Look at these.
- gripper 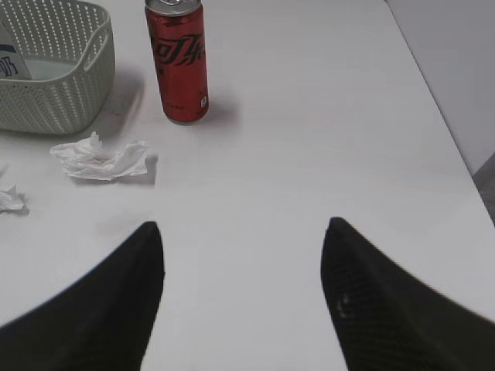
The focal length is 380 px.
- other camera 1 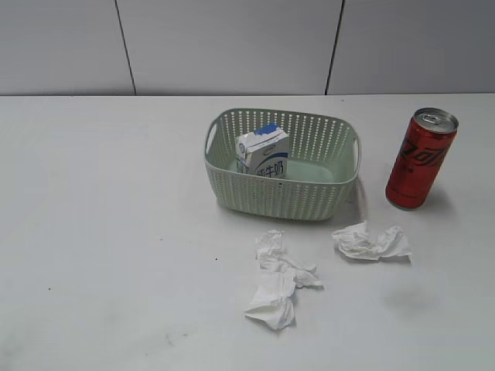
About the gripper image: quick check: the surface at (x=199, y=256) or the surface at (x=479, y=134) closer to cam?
surface at (x=199, y=256)
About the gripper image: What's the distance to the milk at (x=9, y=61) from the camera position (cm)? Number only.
44.2
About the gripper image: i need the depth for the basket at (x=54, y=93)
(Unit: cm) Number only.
38.7
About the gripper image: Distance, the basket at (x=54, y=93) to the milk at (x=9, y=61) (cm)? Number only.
10.8
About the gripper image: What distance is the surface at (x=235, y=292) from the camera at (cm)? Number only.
34.9
